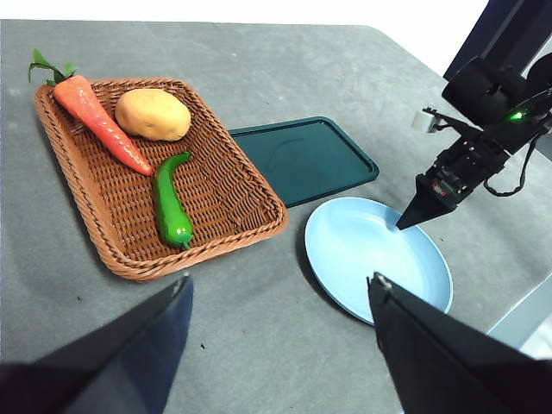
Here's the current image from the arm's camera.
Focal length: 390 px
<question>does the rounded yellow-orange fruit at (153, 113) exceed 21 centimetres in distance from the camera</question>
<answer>Yes</answer>
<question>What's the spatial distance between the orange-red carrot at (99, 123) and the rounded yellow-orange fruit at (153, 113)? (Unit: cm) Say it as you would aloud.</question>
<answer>Six centimetres</answer>
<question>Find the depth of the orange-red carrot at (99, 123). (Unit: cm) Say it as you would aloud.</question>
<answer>Forty-five centimetres</answer>
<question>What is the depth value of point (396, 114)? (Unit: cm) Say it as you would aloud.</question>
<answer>Eighty-three centimetres</answer>
